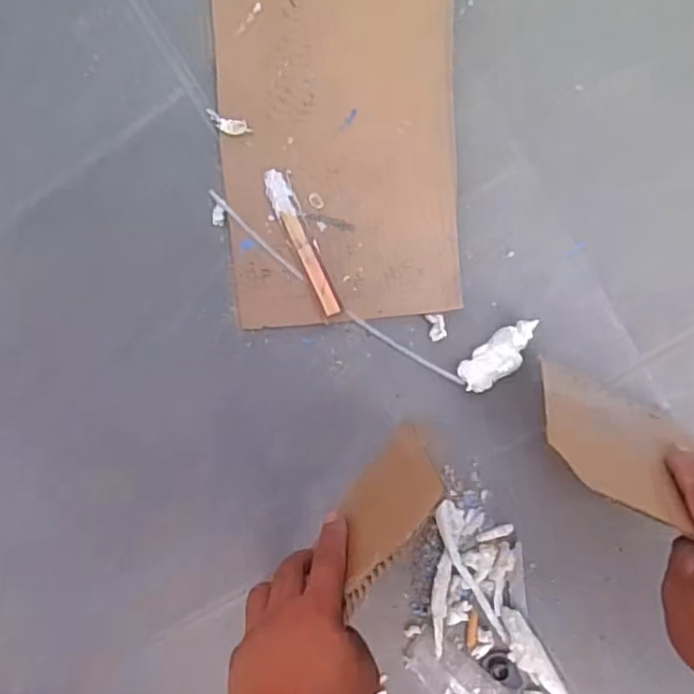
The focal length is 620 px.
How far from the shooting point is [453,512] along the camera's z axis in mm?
540

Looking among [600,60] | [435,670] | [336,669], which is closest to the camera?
[336,669]

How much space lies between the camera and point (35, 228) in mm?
541

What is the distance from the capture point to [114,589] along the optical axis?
600 mm

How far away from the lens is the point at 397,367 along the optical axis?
1.771ft

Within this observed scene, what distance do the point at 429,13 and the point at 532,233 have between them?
0.629 ft

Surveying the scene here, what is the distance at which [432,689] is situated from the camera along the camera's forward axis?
0.570 metres

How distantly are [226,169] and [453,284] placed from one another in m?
0.211

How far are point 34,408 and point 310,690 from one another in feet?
1.201

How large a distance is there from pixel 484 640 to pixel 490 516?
0.116 meters

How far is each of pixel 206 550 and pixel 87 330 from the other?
0.758 feet

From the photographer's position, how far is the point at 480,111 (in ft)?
1.667

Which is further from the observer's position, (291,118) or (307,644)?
(291,118)

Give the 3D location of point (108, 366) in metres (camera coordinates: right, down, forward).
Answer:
(-0.216, 0.017, 0.563)

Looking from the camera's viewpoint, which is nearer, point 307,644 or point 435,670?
point 307,644

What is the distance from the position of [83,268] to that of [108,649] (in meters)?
0.366

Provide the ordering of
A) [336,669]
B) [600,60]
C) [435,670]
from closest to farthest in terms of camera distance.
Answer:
[336,669], [600,60], [435,670]

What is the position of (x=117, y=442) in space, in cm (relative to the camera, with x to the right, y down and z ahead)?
(-21.6, 9.0, 58.4)

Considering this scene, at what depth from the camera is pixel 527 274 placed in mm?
527

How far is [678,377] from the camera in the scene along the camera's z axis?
0.530 m

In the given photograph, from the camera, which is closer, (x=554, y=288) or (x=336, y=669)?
(x=336, y=669)

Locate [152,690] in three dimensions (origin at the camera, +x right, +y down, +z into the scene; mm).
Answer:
(-185, 328, 593)

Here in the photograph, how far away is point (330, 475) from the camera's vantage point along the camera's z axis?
560 mm
